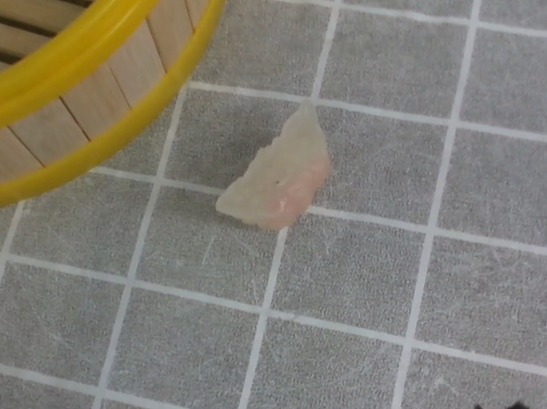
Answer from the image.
width across the pinkish pleated dumpling at (x=267, y=198): 24 millimetres
the pinkish pleated dumpling at (x=267, y=198) max extent: 42 millimetres
